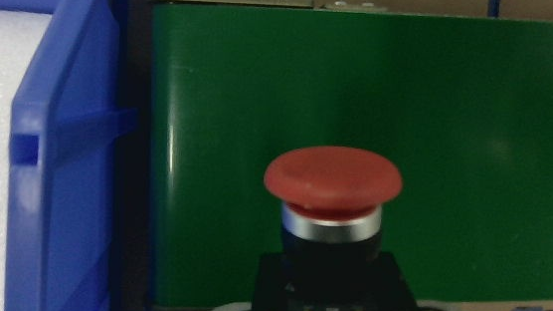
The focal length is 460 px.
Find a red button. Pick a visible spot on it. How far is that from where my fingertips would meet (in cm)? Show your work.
Where the fingertips would meet: at (324, 283), depth ≈ 16.0 cm
Red button: at (327, 179), depth ≈ 11.6 cm
Forward = object depth − fingertip depth = 11.6 − 16.0 = -4.4 cm
Right of the fingertips ≈ -0.3 cm
Down from the fingertips ≈ -4.2 cm
Distance = √(forward² + right² + down²) = √((-4.4)² + (-0.3)² + (-4.2)²) = 6.1 cm
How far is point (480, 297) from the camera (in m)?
0.24
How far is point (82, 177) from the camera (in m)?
0.21
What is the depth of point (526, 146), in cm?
24.2
